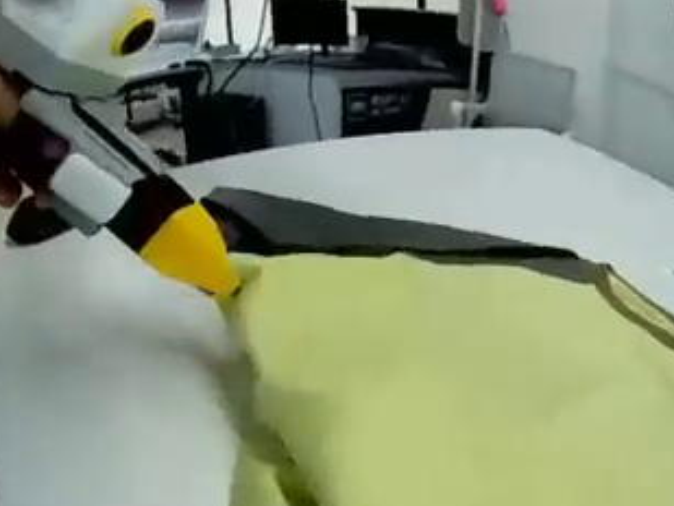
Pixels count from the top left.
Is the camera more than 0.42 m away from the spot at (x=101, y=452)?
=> No.
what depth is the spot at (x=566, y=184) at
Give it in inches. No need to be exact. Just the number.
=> 25
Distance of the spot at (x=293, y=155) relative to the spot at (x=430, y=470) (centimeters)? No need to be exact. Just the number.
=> 47
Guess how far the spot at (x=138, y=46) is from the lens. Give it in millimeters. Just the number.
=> 199
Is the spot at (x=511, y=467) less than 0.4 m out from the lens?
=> Yes.
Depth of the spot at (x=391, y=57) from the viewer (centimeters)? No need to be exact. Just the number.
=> 237
